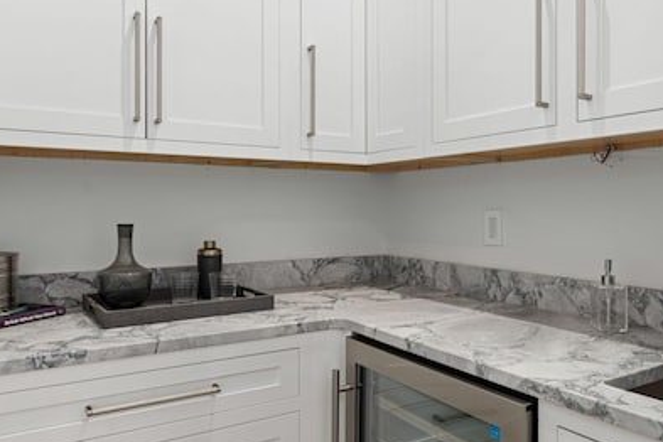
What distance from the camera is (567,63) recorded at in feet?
3.97

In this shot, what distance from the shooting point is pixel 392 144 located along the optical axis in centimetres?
177

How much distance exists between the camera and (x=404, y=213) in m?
2.26

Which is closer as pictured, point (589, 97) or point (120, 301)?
point (589, 97)

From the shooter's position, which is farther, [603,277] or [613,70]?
[603,277]

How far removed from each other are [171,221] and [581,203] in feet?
4.22

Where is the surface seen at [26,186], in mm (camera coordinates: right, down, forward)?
(-914, -106, 1699)

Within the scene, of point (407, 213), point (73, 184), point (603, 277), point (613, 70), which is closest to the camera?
point (613, 70)

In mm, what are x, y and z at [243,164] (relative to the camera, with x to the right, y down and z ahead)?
(-311, -203, 2006)

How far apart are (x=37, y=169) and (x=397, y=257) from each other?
132 cm

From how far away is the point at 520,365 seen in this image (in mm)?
1122

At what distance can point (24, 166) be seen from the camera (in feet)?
5.56

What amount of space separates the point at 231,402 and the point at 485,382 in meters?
0.61

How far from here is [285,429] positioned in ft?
4.86

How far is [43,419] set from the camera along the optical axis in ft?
3.95

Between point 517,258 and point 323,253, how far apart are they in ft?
2.46

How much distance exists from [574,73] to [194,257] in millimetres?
1321

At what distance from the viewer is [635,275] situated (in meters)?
1.47

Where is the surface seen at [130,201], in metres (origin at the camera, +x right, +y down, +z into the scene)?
(-0.65, -0.07, 1.85)

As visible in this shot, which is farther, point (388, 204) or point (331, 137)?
point (388, 204)

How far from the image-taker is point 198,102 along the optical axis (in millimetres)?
1594

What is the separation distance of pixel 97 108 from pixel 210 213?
61cm

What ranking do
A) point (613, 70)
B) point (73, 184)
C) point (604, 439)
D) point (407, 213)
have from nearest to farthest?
point (604, 439)
point (613, 70)
point (73, 184)
point (407, 213)
